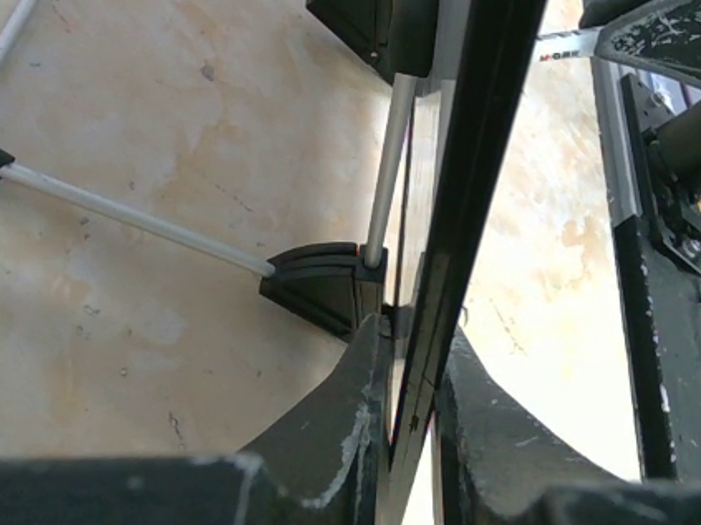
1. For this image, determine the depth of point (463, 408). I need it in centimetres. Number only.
9.9
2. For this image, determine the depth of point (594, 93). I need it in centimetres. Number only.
55.6
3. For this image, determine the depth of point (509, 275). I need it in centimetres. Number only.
34.7
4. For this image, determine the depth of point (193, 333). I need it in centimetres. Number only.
22.0
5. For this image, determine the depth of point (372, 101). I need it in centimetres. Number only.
33.6
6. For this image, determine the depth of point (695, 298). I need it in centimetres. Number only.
46.5
